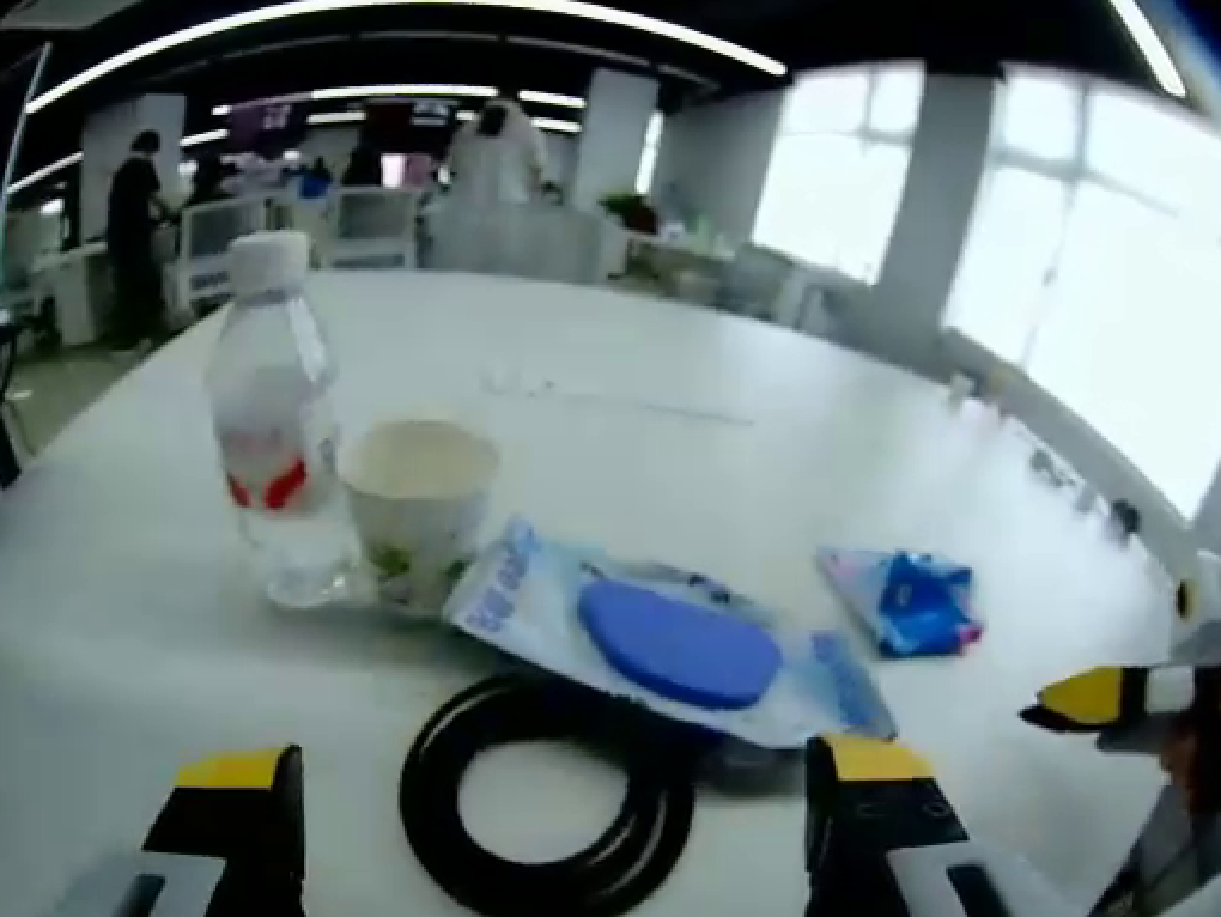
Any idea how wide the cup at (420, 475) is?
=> 5.8 centimetres
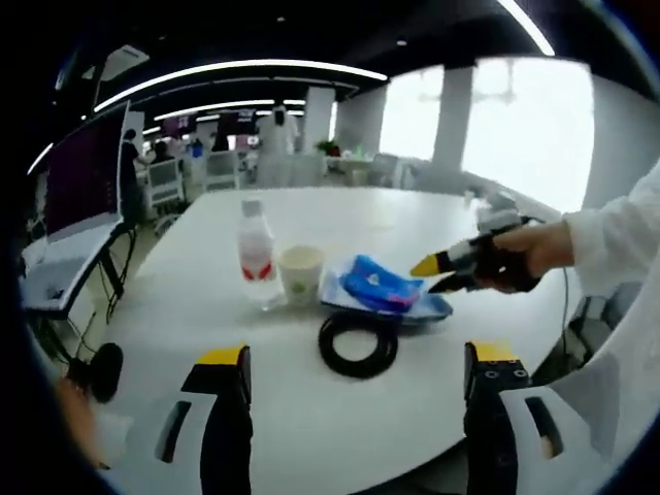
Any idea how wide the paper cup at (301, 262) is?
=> 5.9 centimetres
